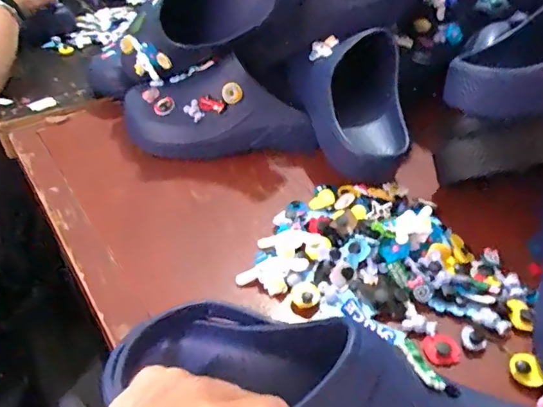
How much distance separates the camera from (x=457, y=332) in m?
0.368

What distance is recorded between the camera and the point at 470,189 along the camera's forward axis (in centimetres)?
48.7

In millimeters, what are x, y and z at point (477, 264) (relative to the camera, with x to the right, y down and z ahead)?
(183, 54, 418)

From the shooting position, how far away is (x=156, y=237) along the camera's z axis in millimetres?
502

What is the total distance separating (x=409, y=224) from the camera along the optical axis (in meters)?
0.417

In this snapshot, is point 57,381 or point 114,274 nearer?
point 114,274

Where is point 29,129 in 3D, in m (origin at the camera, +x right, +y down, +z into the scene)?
(-0.336, -0.102, 0.654)

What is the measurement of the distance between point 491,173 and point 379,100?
0.143m

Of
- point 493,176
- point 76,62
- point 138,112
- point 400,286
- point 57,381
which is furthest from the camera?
point 76,62

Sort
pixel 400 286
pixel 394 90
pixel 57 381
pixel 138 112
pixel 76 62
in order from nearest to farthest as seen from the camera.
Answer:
pixel 400 286, pixel 394 90, pixel 138 112, pixel 57 381, pixel 76 62

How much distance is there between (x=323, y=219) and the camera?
1.509ft

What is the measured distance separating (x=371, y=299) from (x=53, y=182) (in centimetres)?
39.6

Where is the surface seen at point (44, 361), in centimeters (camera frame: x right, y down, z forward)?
(-31.2, 21.8, 64.7)

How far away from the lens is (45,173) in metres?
0.584

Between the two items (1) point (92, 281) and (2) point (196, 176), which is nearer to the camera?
(1) point (92, 281)

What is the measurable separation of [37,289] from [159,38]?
37.1cm

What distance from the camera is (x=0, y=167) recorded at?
865mm

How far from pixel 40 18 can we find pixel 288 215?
75.9 cm

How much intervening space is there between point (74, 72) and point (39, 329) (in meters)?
0.422

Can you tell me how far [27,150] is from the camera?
629mm

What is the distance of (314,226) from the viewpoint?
1.464ft

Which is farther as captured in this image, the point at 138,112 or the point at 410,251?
the point at 138,112

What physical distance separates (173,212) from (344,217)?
0.611 ft
